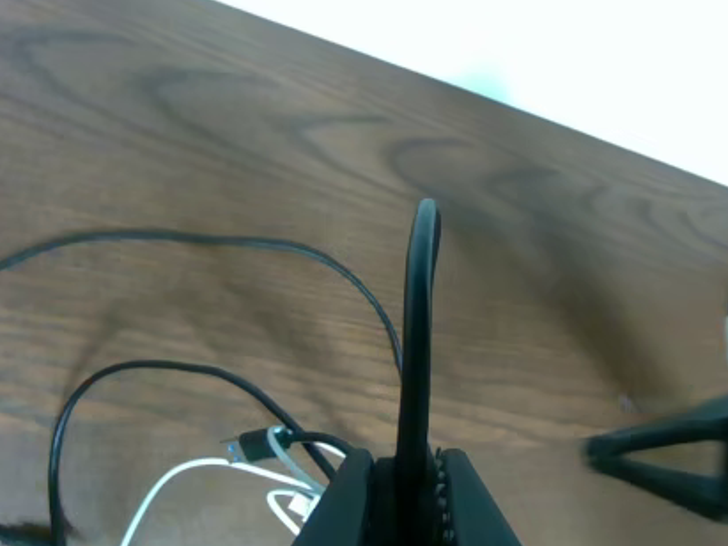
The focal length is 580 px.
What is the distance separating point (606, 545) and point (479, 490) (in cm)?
50.4

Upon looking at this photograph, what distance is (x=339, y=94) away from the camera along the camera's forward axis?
0.516 meters

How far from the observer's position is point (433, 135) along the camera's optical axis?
0.549m

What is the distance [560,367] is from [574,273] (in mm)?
105

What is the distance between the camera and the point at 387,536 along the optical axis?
7.8 cm

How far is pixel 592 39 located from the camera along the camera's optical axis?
20.43 inches

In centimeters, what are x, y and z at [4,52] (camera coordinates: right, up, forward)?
(-24.1, 14.9, 40.5)

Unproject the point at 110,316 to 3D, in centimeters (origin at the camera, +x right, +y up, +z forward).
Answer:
(-16.1, -2.8, 38.1)

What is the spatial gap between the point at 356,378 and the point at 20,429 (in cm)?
21.5

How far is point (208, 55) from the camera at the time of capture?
0.472 m

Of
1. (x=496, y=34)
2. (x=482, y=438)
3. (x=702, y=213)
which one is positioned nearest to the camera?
(x=482, y=438)

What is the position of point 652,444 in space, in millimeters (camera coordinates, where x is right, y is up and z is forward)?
(130, -77, 248)

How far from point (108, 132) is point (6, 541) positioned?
0.863 feet

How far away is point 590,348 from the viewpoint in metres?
0.553

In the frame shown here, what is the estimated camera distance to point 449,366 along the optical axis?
476mm

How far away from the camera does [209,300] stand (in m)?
0.411

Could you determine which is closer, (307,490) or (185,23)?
(307,490)

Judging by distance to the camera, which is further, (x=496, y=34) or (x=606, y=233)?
(x=606, y=233)

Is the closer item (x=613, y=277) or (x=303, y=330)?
(x=303, y=330)

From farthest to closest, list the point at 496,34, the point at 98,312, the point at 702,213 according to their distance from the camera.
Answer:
1. the point at 702,213
2. the point at 496,34
3. the point at 98,312

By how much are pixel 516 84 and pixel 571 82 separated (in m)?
0.056

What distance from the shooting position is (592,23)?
1.649ft

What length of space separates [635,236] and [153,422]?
531 mm
